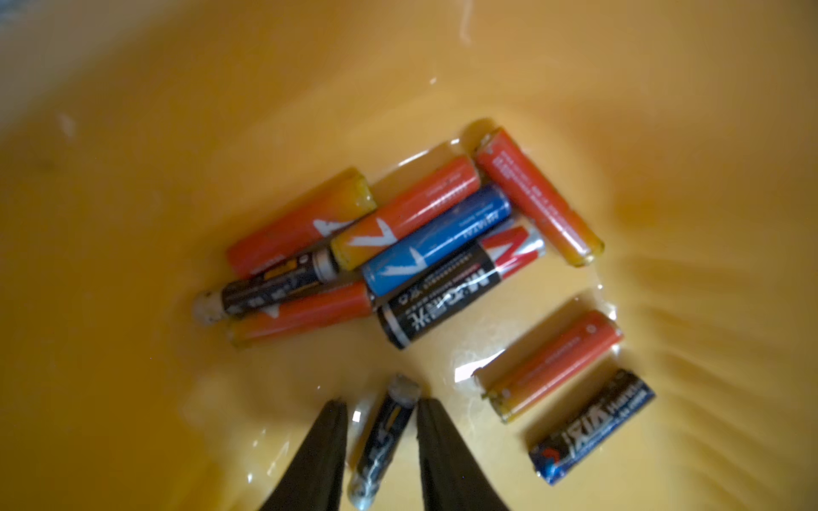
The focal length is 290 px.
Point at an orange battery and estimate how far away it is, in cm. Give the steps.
Location: (453, 183)
Edge pixels: (335, 259), (475, 168)
Size in pixels = sqrt((475 - 335)^2 + (259 - 168)^2) = 167 px
Actual size ≈ 4.3 cm
Depth = focal length * actual size / size in pixels = 290 * 4.3 / 167 = 7.5 cm
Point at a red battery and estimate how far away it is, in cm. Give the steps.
Location: (342, 304)
Edge pixels: (229, 333), (372, 296)
Size in pixels = sqrt((372 - 229)^2 + (333 - 296)^2) = 148 px
Actual size ≈ 4.3 cm
Depth = focal length * actual size / size in pixels = 290 * 4.3 / 148 = 8.4 cm
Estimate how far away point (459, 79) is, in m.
0.071
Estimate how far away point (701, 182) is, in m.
0.070
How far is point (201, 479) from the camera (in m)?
0.089
